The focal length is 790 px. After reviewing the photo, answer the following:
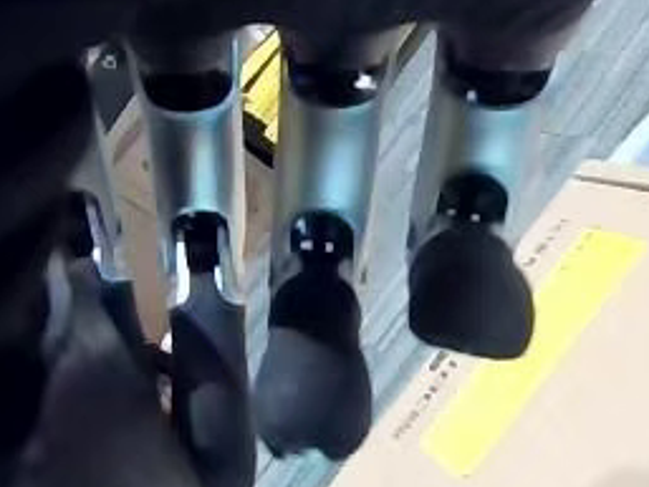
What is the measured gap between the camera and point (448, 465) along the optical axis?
1.029 ft

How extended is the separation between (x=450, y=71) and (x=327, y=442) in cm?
6.2

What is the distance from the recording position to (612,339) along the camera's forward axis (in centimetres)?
29.4

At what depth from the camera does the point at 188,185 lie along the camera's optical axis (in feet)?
0.454

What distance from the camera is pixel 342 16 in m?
0.091

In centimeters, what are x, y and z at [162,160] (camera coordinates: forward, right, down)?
(13.8, -2.9, -1.5)

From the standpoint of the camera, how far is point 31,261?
70mm

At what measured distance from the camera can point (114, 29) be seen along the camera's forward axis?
6.9 cm

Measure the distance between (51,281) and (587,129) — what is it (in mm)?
1173

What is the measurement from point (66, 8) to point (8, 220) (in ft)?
0.059

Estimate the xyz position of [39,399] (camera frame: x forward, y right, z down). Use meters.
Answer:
(0.076, -0.029, 0.016)

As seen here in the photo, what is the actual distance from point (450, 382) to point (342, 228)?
0.699 ft

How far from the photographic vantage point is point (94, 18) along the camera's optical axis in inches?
2.55

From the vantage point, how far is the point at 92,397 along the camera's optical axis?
3.23 inches

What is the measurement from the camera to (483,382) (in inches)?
12.82

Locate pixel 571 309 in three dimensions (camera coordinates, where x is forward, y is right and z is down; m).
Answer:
(0.314, 0.092, 0.025)

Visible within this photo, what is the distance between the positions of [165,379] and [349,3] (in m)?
0.058

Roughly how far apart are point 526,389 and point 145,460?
247 mm
